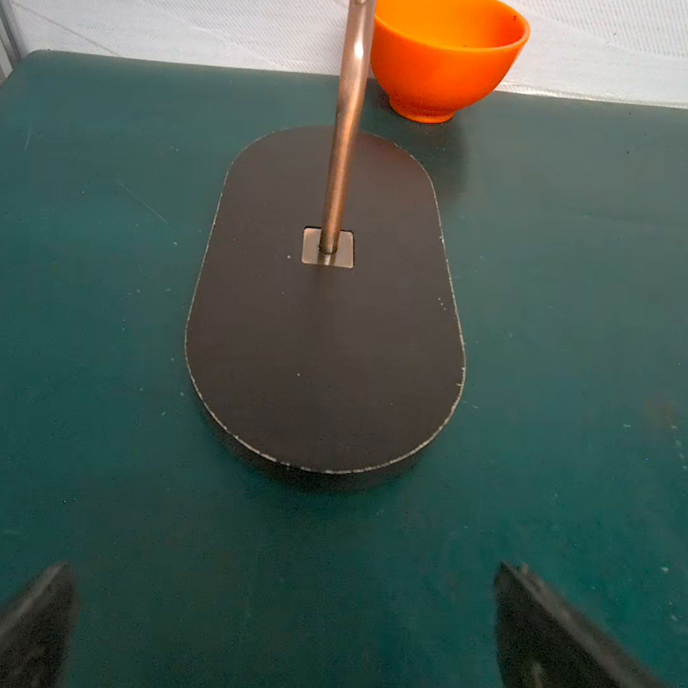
Question: Give the along-axis distance from the fingertip plane to the orange bowl at <447, 50>.
Answer: 252 mm

Question: Where is the orange bowl at <447, 50> left-right relative to the gripper fingers, and how far?
Answer: 98 mm to the right

Question: How far do you have to raise or lower the gripper, in its own frame, to point straight at the orange bowl at <447, 50>?
Answer: 121 mm up

